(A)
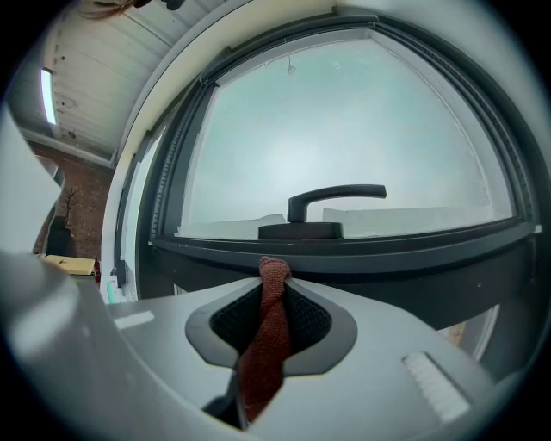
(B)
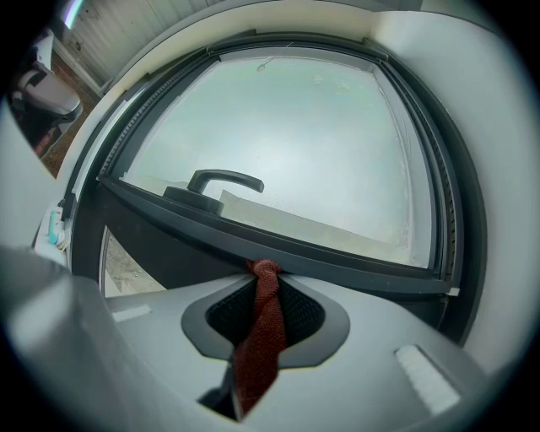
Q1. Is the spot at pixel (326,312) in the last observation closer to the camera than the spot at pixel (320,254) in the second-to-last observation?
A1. Yes

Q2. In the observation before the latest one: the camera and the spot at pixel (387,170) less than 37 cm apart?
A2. Yes

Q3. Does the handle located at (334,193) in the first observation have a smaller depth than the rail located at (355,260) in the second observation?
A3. No

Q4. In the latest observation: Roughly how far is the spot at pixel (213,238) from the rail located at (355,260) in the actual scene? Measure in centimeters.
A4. 13.6 cm

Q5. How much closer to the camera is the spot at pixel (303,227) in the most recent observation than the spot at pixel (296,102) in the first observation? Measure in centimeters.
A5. 7.1 cm

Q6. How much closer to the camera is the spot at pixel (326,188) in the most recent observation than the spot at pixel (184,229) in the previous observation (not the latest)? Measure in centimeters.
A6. 15.6 cm

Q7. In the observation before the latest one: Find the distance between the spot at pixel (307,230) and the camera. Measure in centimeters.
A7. 15.7 cm

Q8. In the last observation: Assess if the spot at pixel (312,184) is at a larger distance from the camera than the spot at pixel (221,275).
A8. Yes

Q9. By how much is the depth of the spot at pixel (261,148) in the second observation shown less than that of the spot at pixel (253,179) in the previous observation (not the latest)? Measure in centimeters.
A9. 3.6 cm

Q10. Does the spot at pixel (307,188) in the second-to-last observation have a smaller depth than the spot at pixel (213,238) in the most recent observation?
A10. No

